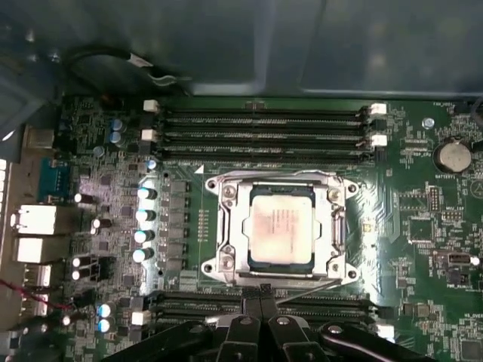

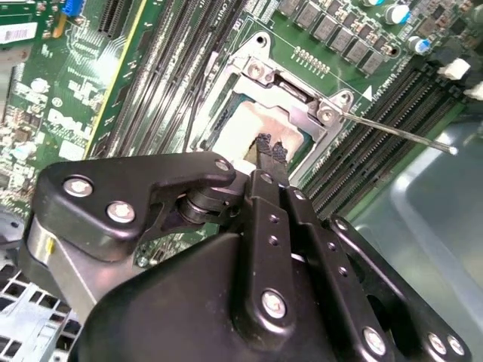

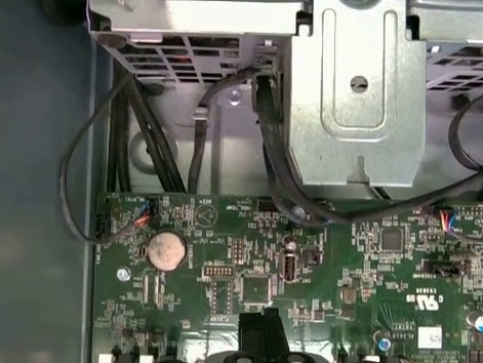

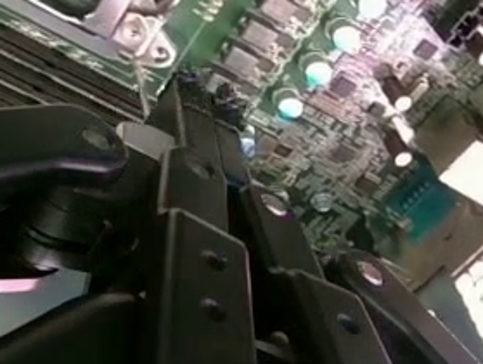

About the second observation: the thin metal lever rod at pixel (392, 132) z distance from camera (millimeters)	128
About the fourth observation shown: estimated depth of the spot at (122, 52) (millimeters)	217
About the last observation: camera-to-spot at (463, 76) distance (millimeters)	237
